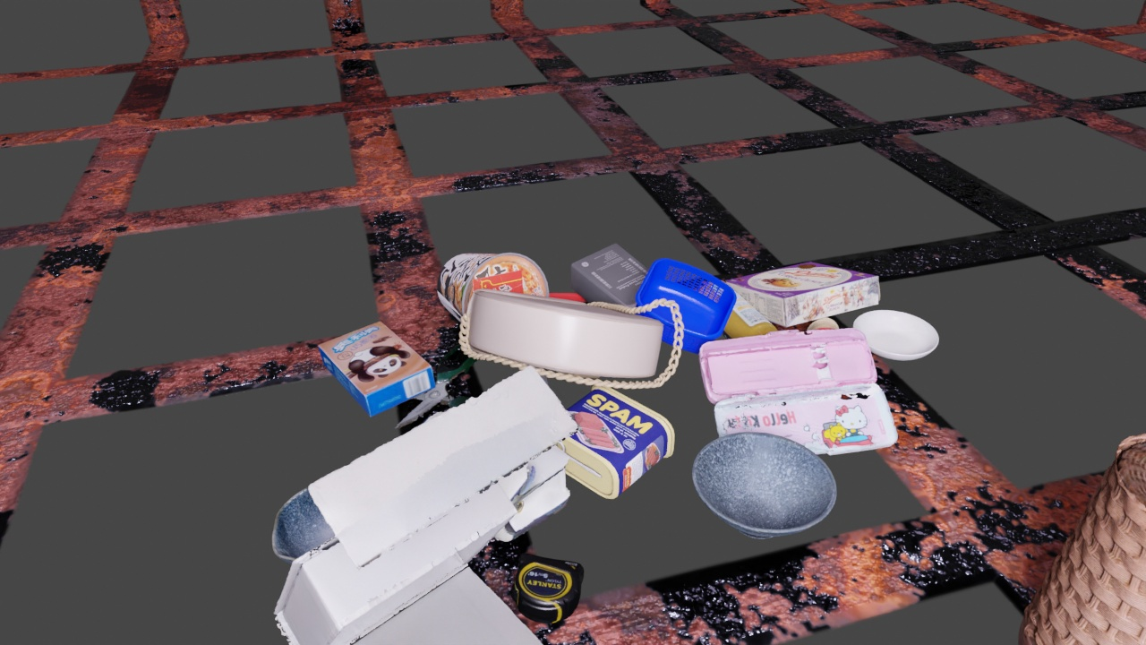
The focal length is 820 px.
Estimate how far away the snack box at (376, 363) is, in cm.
100.5
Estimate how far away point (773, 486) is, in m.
0.78
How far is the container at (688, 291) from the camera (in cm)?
103.3
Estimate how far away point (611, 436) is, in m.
0.85
